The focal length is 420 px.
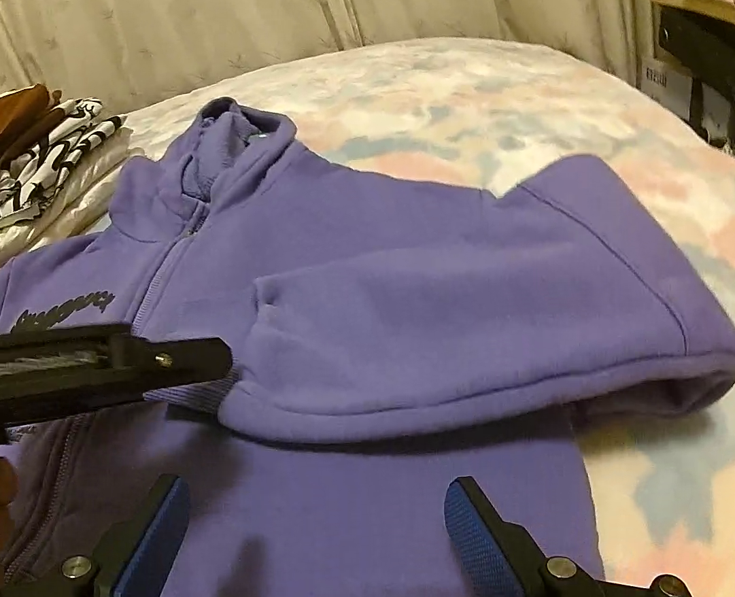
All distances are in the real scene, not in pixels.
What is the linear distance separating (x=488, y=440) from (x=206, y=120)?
42.5 centimetres

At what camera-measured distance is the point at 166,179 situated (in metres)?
0.37

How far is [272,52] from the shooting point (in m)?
1.17

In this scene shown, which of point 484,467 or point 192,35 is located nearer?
point 484,467

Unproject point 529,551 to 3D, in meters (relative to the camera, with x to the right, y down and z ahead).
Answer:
(0.040, 0.056, 0.080)

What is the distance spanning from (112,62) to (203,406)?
5.086 ft

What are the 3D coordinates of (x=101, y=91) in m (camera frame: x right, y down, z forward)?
(-0.919, -0.823, 1.191)

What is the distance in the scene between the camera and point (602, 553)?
12.1 centimetres

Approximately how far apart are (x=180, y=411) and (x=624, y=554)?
0.707ft

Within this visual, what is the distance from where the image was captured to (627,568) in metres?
0.11

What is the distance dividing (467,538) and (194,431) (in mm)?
138

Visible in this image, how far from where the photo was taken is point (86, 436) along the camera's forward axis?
0.598 ft

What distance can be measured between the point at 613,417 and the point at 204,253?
0.853 feet

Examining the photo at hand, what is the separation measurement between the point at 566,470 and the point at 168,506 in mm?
147

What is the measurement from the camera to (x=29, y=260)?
350mm

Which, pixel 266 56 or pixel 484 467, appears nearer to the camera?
pixel 484 467

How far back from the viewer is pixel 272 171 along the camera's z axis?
336 millimetres

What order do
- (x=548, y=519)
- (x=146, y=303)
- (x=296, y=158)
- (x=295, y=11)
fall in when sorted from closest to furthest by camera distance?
(x=548, y=519)
(x=146, y=303)
(x=296, y=158)
(x=295, y=11)

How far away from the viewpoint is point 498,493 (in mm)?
146

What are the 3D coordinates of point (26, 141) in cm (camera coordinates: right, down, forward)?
(-43.4, -23.9, 39.8)

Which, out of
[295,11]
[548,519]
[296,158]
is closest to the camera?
[548,519]

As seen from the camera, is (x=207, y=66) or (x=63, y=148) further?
(x=207, y=66)

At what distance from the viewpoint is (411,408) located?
0.534 feet
